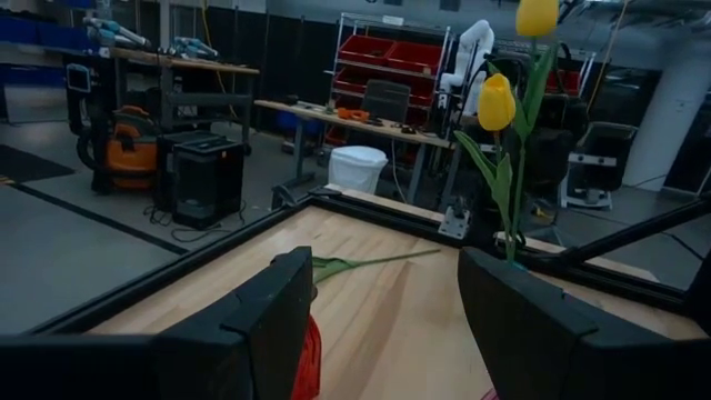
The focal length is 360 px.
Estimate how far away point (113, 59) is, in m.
3.126
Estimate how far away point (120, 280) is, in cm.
173.0
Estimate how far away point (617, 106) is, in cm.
454.2
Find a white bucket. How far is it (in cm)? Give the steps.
Pixel: (357, 162)
Opposite edges: (330, 160), (379, 172)
Apparent size = sqrt((379 - 330)^2 + (172 - 160)^2) = 50 px
True size ≈ 33.6 cm
Distance = focal length * true size / apparent size = 360 * 33.6 / 50 = 241.9 cm
